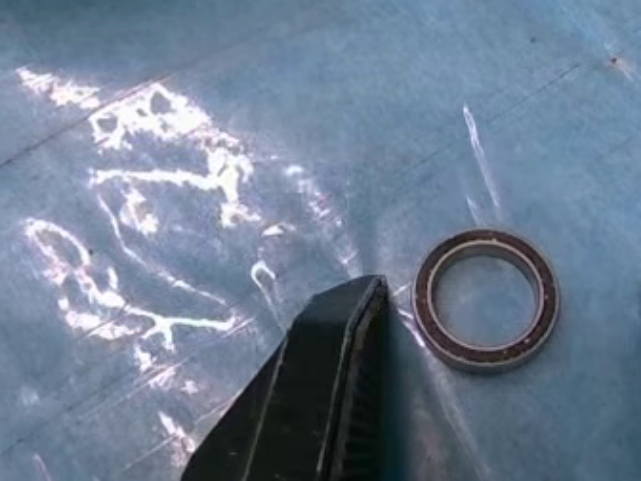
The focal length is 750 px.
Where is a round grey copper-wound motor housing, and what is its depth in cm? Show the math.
Pixel: (474, 243)
Endpoints: (414, 301), (558, 301)
Size in the image = 558 - 414 = 144 px
Real size: about 2.0 cm
Distance = focal length * real size / size in the image = 750 * 2.0 / 144 = 10.4 cm
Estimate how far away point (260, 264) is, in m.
0.108
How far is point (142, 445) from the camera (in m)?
0.097
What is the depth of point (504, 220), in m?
0.113
